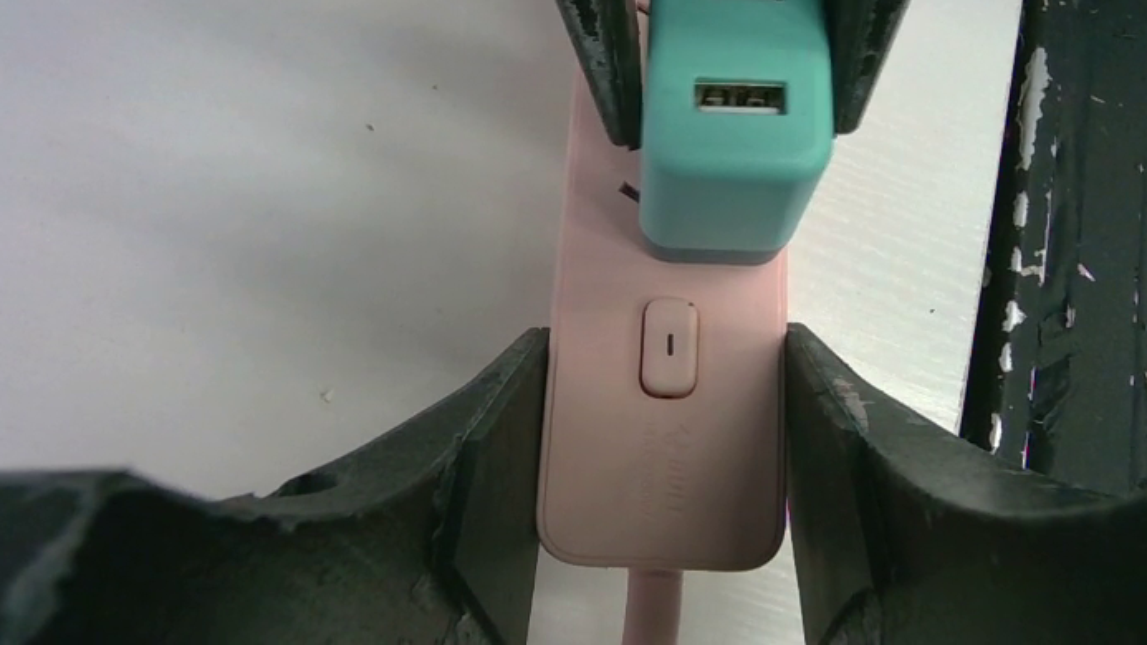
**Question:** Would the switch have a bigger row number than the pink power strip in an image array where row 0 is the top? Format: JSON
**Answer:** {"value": "no"}

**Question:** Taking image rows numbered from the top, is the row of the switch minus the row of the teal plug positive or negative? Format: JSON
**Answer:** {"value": "positive"}

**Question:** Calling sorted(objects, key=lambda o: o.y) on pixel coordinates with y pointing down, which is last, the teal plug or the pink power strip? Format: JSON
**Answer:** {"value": "the pink power strip"}

